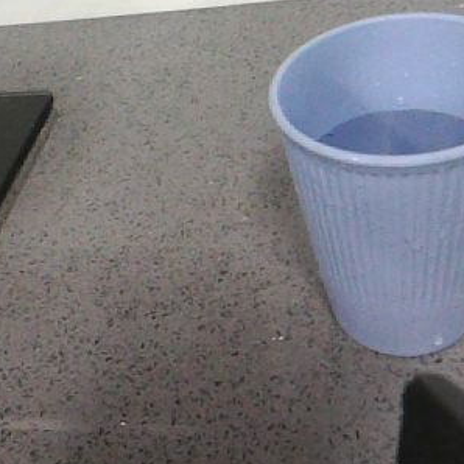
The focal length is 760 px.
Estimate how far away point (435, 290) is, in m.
0.256
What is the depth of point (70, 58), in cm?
51.2
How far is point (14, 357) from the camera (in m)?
0.329
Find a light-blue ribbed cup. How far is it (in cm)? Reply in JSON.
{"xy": [405, 229], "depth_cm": 23.1}
